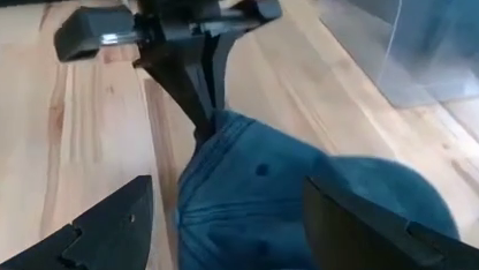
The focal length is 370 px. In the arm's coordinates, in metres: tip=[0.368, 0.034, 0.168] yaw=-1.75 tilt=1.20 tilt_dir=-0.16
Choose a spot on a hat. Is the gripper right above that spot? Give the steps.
Hat: at (283, 217)
Going straight down, the gripper lands: below the picture
Error right in the picture: about 0.038 m
Error up in the picture: about 0.068 m
Picture right, in the arm's axes = (cos(yaw), sin(yaw)) = (cos(-1.75), sin(-1.75)) = (-0.178, -0.984)
Picture up, in the arm's axes = (-sin(yaw), cos(yaw)) = (0.984, -0.178)
Move = error right * picture right + error up * picture up = 0.038 * (-0.178, -0.984) + 0.068 * (0.984, -0.178) = (0.060, -0.049) m
Goal = tip + move = (0.368, 0.034) + (0.060, -0.049) = (0.428, -0.015) m
Distance to move = sqrt(0.060^2 + (-0.049)^2) = 0.077 m
Lined up (within 0.02 m)? 0.077 >= 0.02, so no
